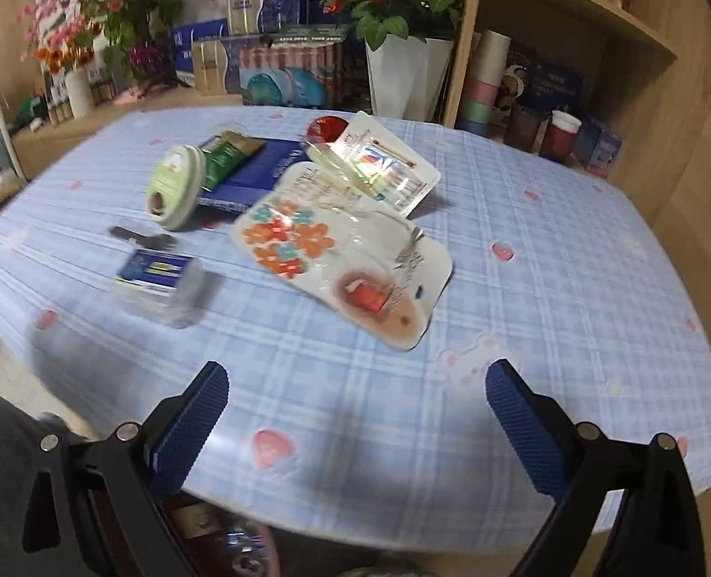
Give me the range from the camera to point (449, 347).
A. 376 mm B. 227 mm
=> B
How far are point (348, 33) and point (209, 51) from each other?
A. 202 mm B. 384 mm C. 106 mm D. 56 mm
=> B
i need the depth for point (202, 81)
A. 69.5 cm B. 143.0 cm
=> A
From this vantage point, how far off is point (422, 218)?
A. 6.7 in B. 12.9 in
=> B
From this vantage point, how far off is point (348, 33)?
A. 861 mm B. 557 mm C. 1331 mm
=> B
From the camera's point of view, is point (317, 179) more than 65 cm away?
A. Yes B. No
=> B
